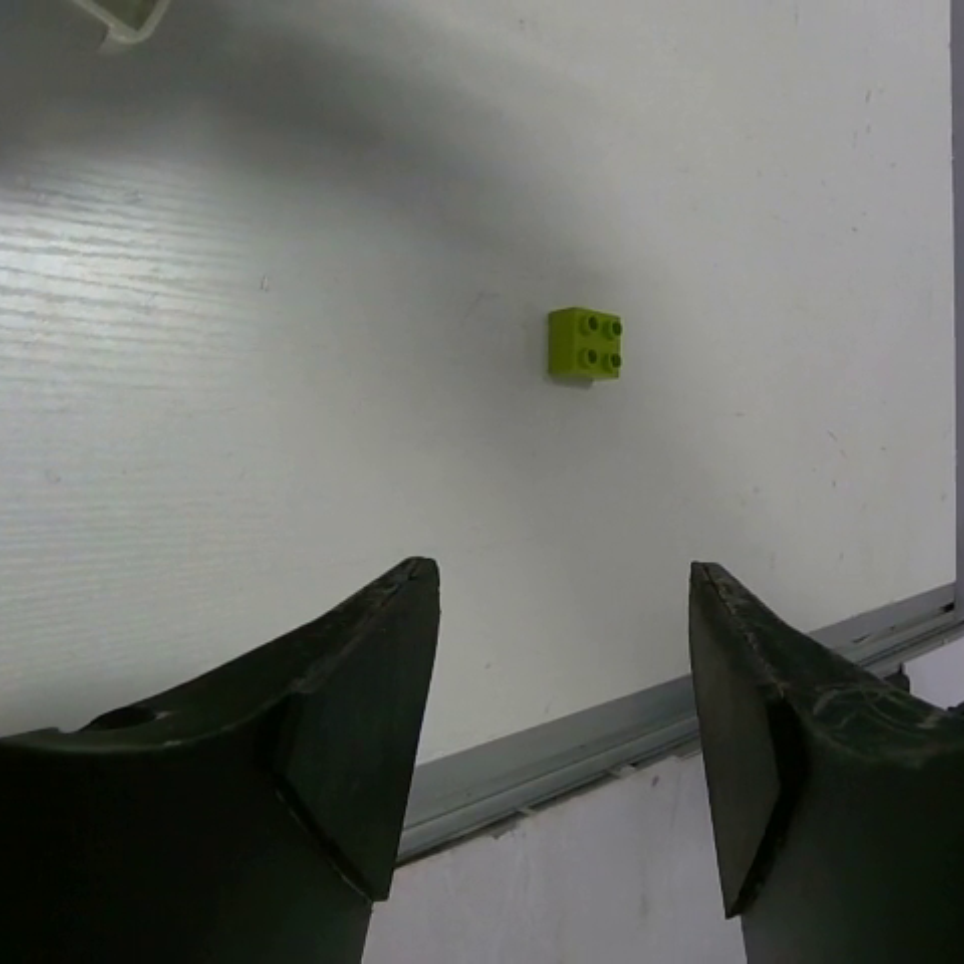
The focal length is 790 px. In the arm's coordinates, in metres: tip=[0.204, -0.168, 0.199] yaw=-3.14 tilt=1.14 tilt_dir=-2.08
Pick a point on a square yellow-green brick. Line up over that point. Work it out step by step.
Square yellow-green brick: pixel (585, 332)
Where the gripper would land: (197, 545)
Error right in the image ≈ 0.165 m
Error up in the image ≈ 0.099 m
Image right, in the arm's axes = (cos(yaw), sin(yaw)) = (cos(-3.14), sin(-3.14)) = (-1.000, -0.002)
Image up, in the arm's axes = (-sin(yaw), cos(yaw)) = (0.002, -1.000)
Move = error right × image right + error up × image up = 0.165 × (-1.000, -0.002) + 0.099 × (0.002, -1.000) = (-0.165, -0.099) m
Goal = tip + move = (0.204, -0.168) + (-0.165, -0.099) = (0.039, -0.267) m
Length of the move = √((-0.165)² + (-0.099)²) = 0.192 m
Lined up to begin with (within 0.02 m)? 0.192 ≥ 0.02, so no
